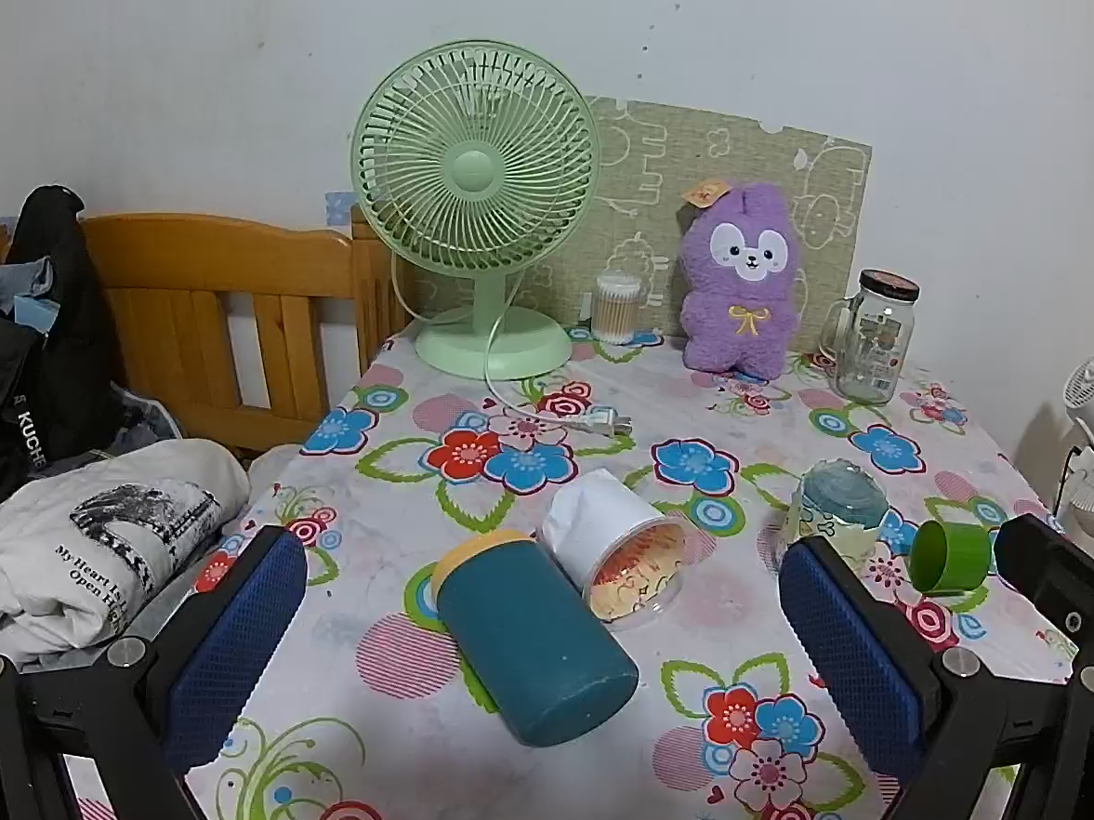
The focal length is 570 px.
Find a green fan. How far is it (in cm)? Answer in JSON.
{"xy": [474, 148], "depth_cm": 45.3}
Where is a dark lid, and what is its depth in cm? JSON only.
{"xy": [882, 283], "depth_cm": 53.4}
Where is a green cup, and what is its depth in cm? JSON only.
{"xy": [949, 560], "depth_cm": 29.4}
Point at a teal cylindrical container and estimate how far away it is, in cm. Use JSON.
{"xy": [551, 668], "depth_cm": 22.6}
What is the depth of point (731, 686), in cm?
26.7
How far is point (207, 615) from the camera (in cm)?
7.4
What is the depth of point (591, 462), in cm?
46.4
